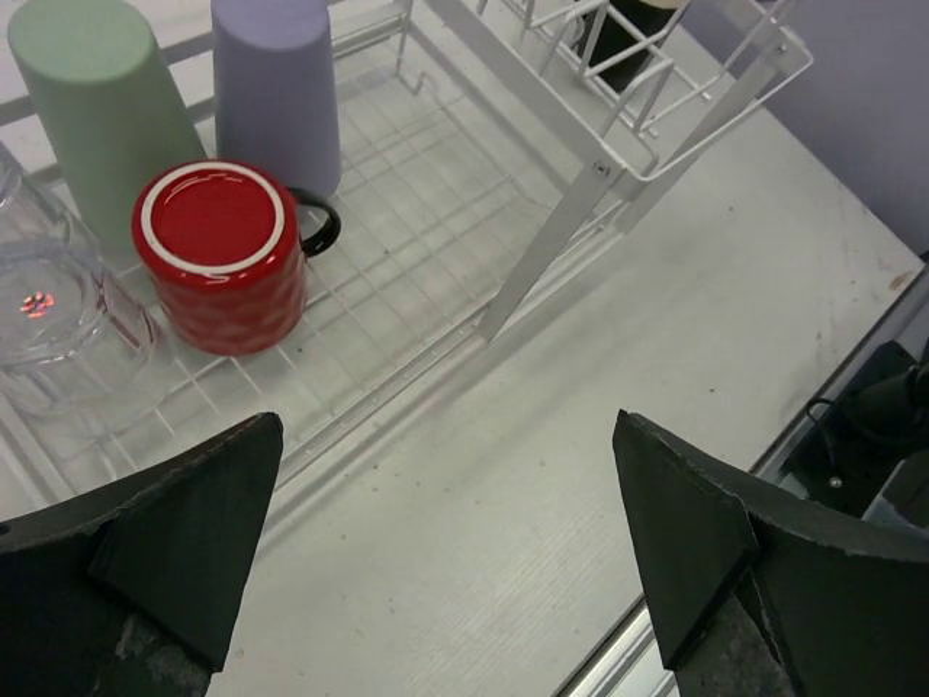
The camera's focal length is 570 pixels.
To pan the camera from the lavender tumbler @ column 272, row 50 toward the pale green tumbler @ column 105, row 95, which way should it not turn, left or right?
Right.
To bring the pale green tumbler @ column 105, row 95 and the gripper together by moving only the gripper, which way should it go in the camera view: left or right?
Left.
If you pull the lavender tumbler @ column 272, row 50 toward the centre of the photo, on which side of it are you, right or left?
Right.
